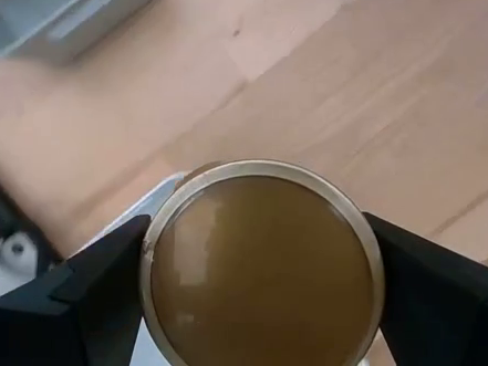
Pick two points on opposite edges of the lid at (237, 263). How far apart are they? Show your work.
Physical size: about 5.6 cm
Endpoints: (142, 263), (381, 263)
Size in the image = 381 - 142 = 239 px
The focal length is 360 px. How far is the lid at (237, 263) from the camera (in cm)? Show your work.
Depth = focal length * physical size / size in the image = 360 * 5.6 / 239 = 8.4 cm
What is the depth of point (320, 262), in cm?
8.3
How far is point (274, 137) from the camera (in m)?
0.286
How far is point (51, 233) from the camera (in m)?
0.295
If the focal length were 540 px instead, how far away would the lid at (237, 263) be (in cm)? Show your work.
Depth = focal length * physical size / size in the image = 540 * 5.6 / 239 = 12.7 cm
